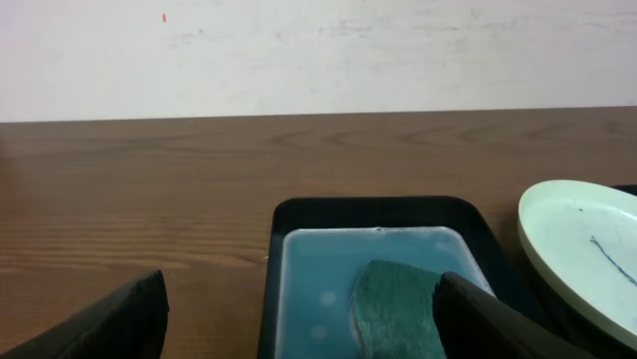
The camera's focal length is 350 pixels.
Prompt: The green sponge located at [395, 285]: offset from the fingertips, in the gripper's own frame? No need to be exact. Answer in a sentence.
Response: It's 72 mm right, 124 mm down and 126 mm forward.

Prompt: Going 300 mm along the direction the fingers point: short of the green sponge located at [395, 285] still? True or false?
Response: False

